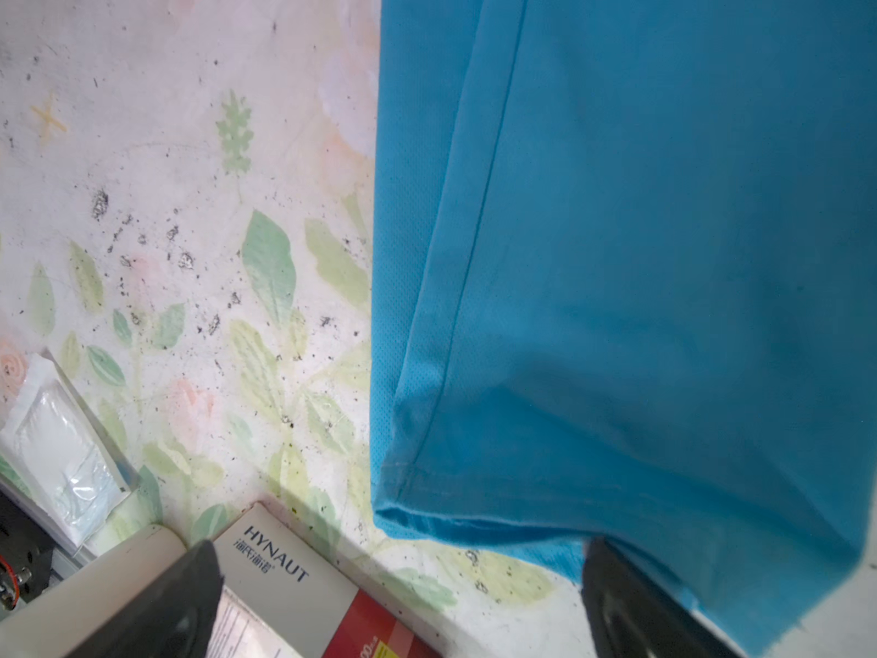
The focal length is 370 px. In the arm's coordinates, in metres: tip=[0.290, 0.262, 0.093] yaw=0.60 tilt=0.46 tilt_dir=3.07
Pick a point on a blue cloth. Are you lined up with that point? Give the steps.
Blue cloth: at (658, 195)
Spot straight below the gripper: (460, 432)
Error right in the image: about 0.066 m
Error up in the image: about 0.091 m
Image right, in the arm's axes = (cos(yaw), sin(yaw)) = (cos(0.60), sin(0.60)) = (0.825, 0.565)
Image up, in the arm's axes = (-sin(yaw), cos(yaw)) = (-0.565, 0.825)
Move = error right * image right + error up * image up = 0.066 * (0.825, 0.565) + 0.091 * (-0.565, 0.825) = (0.003, 0.112) m
Target = tip + move = (0.290, 0.262) + (0.003, 0.112) = (0.293, 0.374) m
Length of the move = sqrt(0.003^2 + 0.112^2) = 0.112 m
Lined up (within 0.02 m)? 0.112 >= 0.02, so no
